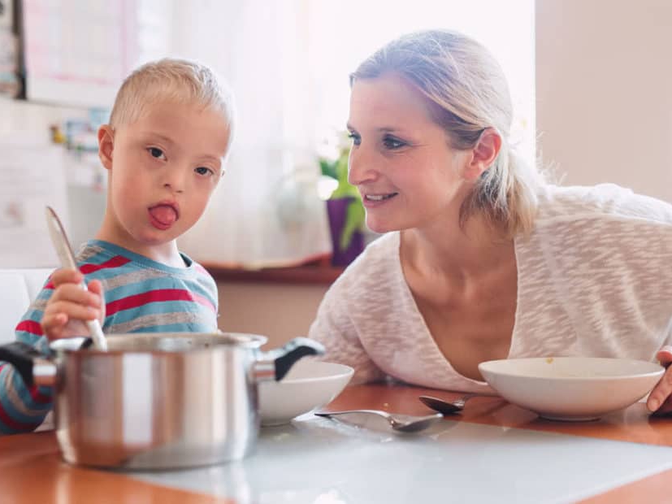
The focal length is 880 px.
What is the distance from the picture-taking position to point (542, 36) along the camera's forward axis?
2.03m

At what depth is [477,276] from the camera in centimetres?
157

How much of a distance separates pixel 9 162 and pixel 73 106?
0.29 m

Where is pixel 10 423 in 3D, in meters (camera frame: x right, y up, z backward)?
(-0.37, -0.19, -1.01)

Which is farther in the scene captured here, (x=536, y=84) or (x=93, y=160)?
(x=93, y=160)

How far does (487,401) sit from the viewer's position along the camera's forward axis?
3.80ft

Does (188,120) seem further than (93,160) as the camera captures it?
No

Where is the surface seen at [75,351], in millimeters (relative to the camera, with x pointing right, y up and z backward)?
(-210, -80, -714)

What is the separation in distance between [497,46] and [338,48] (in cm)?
54

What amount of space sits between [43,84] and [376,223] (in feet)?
4.86

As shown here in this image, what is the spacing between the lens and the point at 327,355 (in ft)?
5.22

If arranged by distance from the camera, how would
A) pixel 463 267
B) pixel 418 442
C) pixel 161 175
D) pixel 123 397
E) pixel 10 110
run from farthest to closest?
pixel 10 110
pixel 463 267
pixel 161 175
pixel 418 442
pixel 123 397

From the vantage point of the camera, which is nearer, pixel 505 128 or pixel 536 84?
pixel 505 128

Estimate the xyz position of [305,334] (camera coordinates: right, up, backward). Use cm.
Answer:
(-9, -25, -268)

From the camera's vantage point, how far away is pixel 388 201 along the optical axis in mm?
1454

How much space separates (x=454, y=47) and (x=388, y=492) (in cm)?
101

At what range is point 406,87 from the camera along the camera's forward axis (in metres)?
1.47

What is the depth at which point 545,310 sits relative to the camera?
149 cm

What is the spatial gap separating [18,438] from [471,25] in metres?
1.89

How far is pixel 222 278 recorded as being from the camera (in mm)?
2822

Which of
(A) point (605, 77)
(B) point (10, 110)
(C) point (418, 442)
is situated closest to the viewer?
(C) point (418, 442)

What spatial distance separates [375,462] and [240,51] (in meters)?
2.18

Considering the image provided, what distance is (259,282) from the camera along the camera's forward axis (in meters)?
2.72
